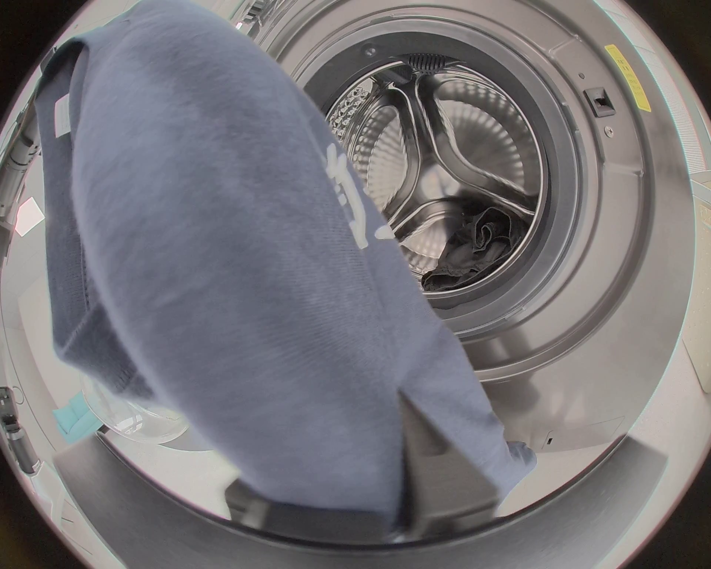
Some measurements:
Is point (395, 197) nearer than 18 cm to the camera or not? (yes/no)
no
Is point (488, 229) nearer than 10 cm to the camera or not? (yes/no)
no
Is point (444, 294) nearer than 60 cm to the camera or not? (yes/no)
yes
